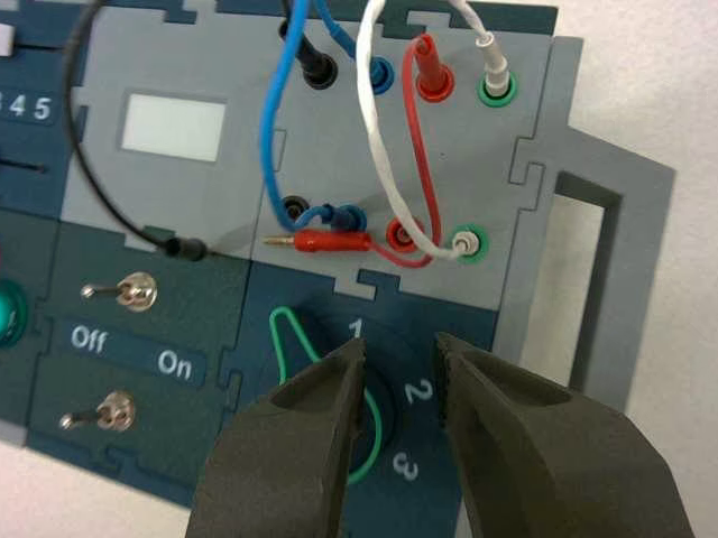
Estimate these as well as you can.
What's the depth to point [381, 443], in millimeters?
161
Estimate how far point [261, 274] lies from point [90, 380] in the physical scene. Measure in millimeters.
97
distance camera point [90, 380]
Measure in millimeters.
216
